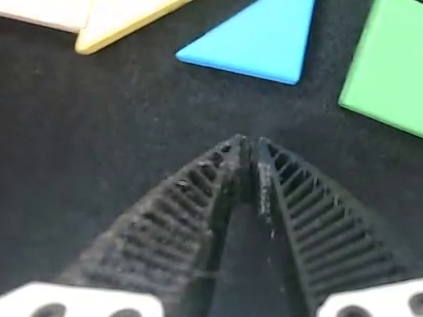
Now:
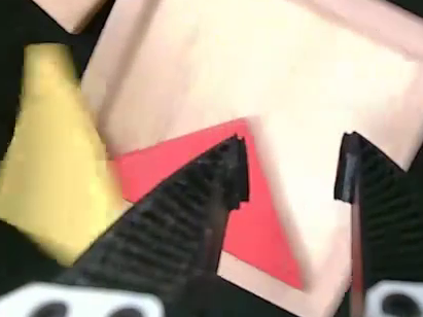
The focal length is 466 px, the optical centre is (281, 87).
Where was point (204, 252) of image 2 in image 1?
on the gripper
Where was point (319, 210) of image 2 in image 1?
out of view
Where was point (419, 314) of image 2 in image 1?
on the gripper
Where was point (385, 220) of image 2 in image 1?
on the gripper
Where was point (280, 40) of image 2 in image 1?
out of view
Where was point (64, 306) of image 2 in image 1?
on the gripper
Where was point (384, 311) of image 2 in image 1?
on the gripper
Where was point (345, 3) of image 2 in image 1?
out of view
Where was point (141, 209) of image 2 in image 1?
on the gripper
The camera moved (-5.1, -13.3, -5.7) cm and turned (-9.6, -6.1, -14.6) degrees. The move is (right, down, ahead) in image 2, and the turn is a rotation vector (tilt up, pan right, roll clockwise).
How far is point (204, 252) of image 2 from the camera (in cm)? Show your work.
Match in image 1: it moves with the camera, so can't triangulate
Estimated depth ≈ 9.0 cm
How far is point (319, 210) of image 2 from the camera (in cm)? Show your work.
Match in image 1: out of view, so can't triangulate
Estimated depth ≈ 18.1 cm
